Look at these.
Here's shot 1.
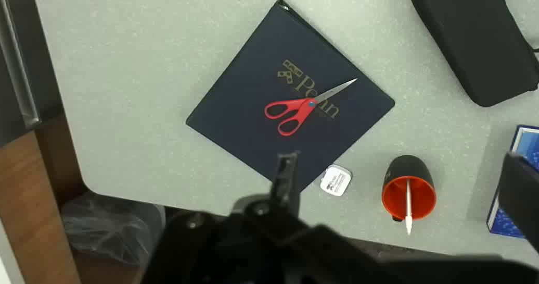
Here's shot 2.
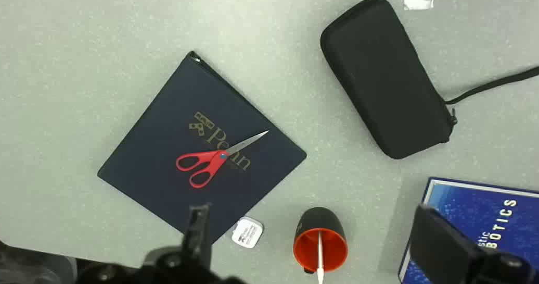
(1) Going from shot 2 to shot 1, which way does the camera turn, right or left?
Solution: left
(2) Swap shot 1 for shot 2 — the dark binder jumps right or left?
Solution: left
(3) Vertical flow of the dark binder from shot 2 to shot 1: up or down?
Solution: up
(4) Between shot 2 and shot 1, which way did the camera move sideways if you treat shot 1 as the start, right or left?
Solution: right
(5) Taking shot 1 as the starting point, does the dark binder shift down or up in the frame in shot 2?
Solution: down
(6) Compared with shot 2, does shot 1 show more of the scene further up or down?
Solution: down
